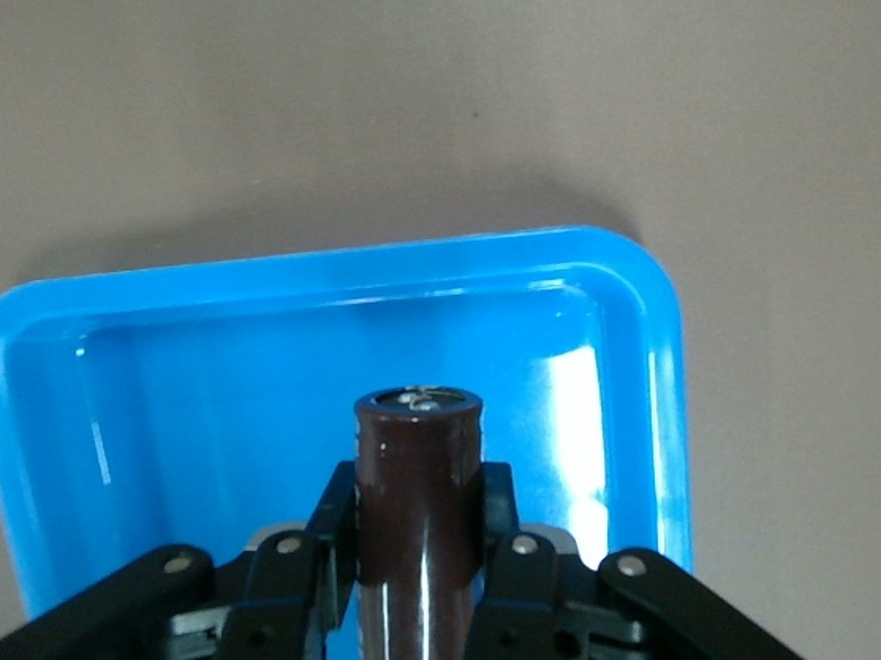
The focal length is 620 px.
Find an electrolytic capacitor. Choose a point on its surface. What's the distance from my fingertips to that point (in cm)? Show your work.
Where the fingertips would meet: pixel (422, 518), depth: about 16.4 cm
Electrolytic capacitor: pixel (415, 485), depth: about 12.6 cm
Forward = object depth - fingertip depth = 12.6 - 16.4 = -3.8 cm
Right of the fingertips: about 0.1 cm
Down from the fingertips: about -2.2 cm
Total distance = sqrt(forward^2 + right^2 + down^2) = sqrt((-3.8)^2 + 0.1^2 + (-2.2)^2) = 4.4 cm
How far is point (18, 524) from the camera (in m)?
0.238
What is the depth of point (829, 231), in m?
0.230
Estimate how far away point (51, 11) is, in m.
0.235
